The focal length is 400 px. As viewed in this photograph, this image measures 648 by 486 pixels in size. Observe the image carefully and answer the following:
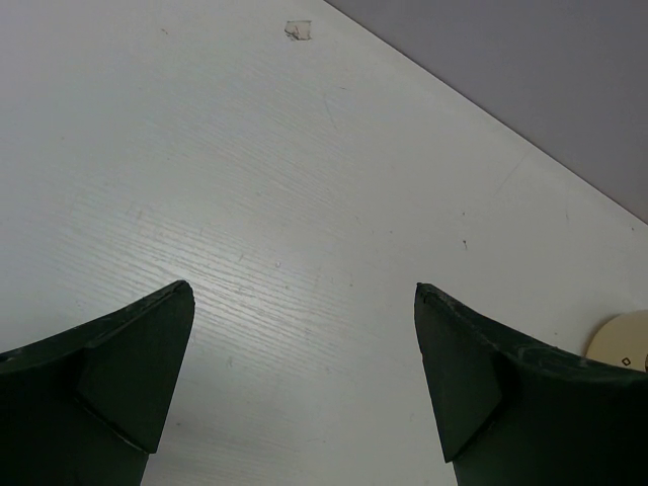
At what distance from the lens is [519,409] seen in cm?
7.2

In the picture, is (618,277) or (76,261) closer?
(76,261)

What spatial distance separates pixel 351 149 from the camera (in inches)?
14.64

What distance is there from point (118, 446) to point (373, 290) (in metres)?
0.274

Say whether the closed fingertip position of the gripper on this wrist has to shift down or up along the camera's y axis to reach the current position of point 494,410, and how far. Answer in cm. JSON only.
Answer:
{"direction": "down", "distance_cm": 1.7}

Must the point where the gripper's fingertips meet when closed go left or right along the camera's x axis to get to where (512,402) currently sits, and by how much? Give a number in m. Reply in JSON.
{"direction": "right", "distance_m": 0.043}

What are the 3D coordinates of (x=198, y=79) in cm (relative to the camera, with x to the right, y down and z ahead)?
(-9.7, -13.8, 32.6)

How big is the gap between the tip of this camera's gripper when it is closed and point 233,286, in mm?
165

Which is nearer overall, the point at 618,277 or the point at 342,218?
the point at 342,218

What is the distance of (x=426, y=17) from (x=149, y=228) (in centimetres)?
32.1

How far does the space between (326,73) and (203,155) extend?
150 millimetres

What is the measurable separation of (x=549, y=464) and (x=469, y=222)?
1.219 ft

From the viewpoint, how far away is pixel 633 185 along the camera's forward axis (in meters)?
0.489

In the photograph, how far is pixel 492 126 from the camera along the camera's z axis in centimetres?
45.7

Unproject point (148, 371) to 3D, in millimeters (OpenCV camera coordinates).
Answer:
(-47, 35, 110)

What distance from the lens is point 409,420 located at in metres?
0.339

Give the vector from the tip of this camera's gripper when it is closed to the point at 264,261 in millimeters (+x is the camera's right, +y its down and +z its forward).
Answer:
(-36, -5, 168)

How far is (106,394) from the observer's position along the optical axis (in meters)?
0.089

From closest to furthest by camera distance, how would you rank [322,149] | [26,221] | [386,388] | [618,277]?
[26,221]
[386,388]
[322,149]
[618,277]

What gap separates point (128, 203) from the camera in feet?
0.937

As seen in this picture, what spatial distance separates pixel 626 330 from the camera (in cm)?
41.6

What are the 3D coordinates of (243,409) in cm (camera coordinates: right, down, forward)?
(-5.3, 11.9, 28.8)

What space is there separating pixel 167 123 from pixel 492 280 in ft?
1.120

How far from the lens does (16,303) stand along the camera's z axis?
0.248 meters

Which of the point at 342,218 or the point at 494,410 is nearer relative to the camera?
the point at 494,410

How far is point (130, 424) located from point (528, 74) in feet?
1.493

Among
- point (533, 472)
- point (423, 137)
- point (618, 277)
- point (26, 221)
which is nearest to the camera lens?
point (533, 472)
